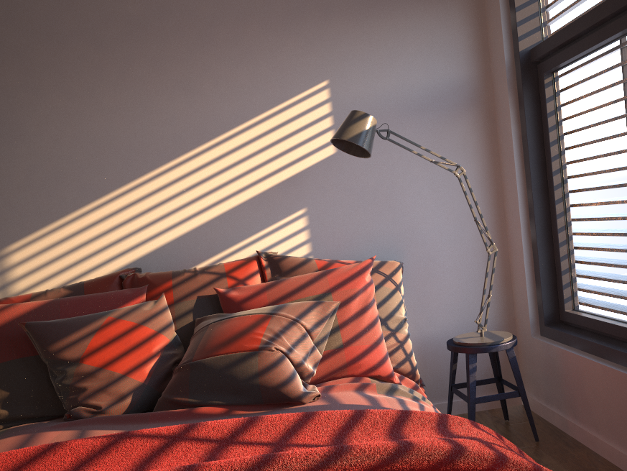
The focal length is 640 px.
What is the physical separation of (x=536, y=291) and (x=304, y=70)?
5.46ft

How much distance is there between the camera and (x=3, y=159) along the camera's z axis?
10.6 ft

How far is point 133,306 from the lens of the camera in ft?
9.07

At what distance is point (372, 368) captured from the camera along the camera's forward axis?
100.0 inches

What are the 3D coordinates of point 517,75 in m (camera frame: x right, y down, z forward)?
(1.03, -0.80, 3.25)

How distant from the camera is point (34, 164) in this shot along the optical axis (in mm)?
3231

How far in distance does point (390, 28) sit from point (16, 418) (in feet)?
8.39

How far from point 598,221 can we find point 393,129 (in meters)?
1.13

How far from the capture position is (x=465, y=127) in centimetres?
344

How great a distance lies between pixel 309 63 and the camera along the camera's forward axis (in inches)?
132

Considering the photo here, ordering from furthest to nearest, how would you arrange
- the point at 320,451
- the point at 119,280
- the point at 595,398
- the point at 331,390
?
the point at 119,280 > the point at 595,398 > the point at 331,390 > the point at 320,451

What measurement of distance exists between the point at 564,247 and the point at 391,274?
88 centimetres

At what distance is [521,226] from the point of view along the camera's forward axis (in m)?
3.28

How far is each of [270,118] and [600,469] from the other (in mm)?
2243

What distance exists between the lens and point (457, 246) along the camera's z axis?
11.3 feet

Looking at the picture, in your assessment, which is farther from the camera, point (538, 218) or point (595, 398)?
point (538, 218)

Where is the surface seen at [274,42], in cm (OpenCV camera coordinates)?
(-20, -99, 334)

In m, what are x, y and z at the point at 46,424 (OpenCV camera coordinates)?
(-0.97, 0.68, 2.27)

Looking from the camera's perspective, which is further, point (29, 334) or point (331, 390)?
point (29, 334)

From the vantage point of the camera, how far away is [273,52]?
3339 mm

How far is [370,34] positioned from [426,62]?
1.08 feet

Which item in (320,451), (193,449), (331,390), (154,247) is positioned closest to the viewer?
(320,451)
